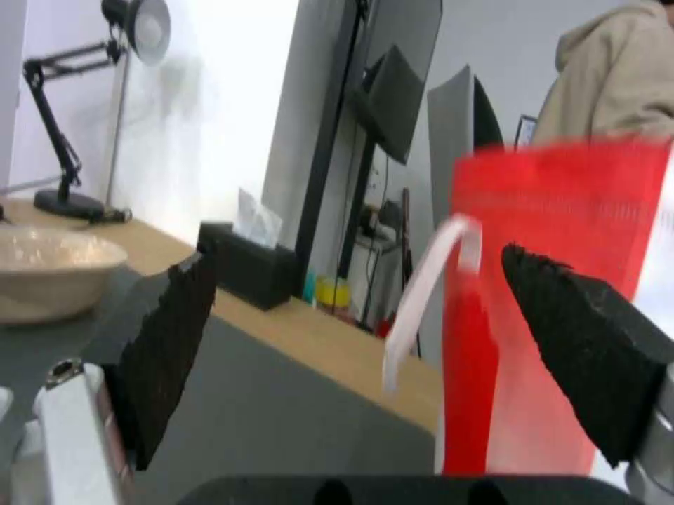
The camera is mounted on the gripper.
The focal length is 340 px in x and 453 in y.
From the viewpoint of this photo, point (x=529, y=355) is eighteen centimetres away.
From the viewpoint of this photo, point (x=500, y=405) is nineteen centimetres away.
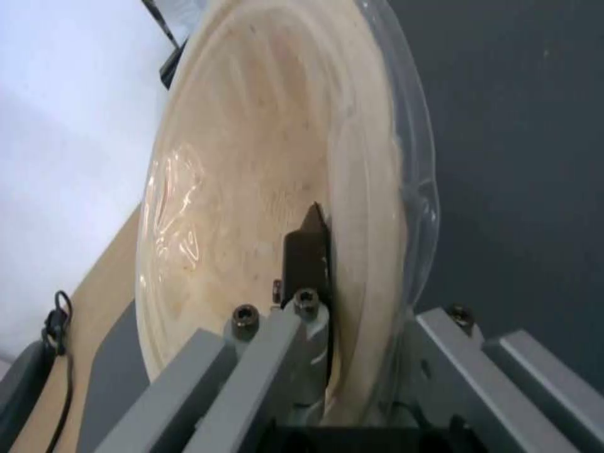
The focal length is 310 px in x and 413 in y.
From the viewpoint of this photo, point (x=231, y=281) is seventeen centimetres away.
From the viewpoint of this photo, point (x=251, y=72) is fifteen centimetres away.
